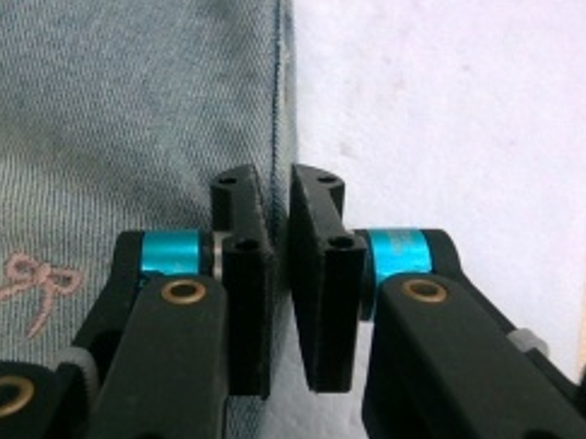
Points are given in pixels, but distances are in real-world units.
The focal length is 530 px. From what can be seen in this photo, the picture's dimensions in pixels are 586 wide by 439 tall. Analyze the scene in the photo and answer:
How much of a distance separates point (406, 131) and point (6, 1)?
0.11 meters

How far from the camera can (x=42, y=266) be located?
3.88 inches

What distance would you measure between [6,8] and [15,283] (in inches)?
2.79

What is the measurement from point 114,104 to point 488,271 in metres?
0.10

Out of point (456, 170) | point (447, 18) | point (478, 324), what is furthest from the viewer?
point (447, 18)

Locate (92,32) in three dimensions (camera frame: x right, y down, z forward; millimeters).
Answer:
(-49, -45, 124)

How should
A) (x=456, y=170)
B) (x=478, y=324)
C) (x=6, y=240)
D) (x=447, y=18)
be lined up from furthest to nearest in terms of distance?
(x=447, y=18) → (x=456, y=170) → (x=6, y=240) → (x=478, y=324)

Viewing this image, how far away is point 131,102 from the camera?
0.383ft

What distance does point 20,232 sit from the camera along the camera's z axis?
0.330 feet

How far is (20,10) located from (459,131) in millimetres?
117

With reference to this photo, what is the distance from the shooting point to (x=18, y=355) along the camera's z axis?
0.09 metres

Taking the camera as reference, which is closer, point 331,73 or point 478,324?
point 478,324

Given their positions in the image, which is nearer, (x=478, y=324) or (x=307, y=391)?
(x=478, y=324)

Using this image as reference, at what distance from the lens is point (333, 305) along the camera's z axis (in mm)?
83

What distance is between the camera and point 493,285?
0.13 metres

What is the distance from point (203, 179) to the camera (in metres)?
0.11

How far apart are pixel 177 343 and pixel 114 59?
0.278ft

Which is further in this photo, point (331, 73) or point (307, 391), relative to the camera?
point (331, 73)

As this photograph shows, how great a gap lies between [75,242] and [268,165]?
4.3 cm

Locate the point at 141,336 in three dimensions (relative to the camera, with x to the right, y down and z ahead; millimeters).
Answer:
(-19, 15, 63)

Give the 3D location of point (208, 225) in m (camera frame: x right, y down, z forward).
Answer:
(-0.018, 0.001, 0.107)

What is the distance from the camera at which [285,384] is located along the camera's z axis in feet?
0.34

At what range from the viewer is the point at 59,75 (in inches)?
4.55
